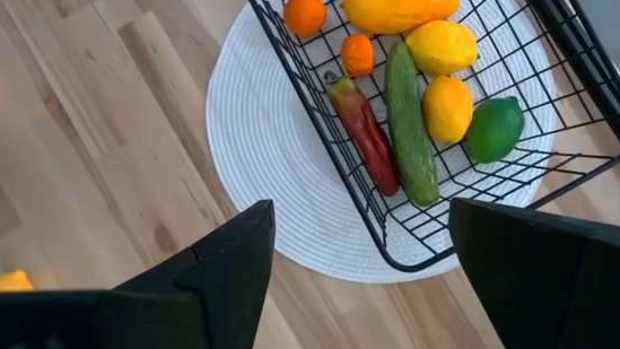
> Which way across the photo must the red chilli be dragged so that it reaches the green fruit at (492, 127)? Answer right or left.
Right.
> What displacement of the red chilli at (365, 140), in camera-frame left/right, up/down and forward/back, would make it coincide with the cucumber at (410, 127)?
Right: 0.043 metres, then up: 0.013 metres, then back: 0.004 metres.
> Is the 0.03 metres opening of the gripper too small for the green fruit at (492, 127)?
Yep.
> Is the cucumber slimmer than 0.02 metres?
Nope.
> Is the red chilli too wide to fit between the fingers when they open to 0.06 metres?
Nope.
